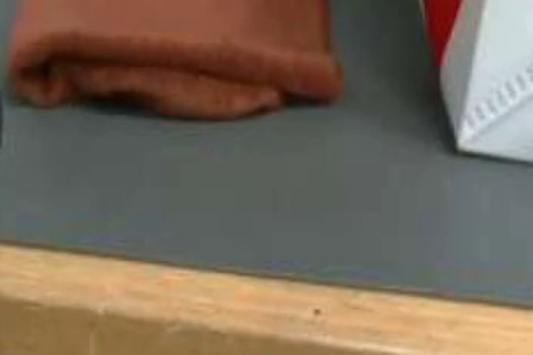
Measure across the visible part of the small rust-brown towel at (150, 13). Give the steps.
Actual size ≈ 16.3 cm
Opposite edges: (19, 3), (328, 28)
Size in the image = √((328 - 19)² + (28 - 3)²) = 310 px
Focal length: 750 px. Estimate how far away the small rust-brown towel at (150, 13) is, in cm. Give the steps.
Distance from the camera = focal length · actual size / size in the image = 750 · 16.3 / 310 = 39.4 cm
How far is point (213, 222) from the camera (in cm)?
29.9
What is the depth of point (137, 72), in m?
0.356
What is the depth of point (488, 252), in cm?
29.6
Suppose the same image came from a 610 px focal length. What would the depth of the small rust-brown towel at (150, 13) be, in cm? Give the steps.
Distance from the camera = focal length · actual size / size in the image = 610 · 16.3 / 310 = 32.1 cm
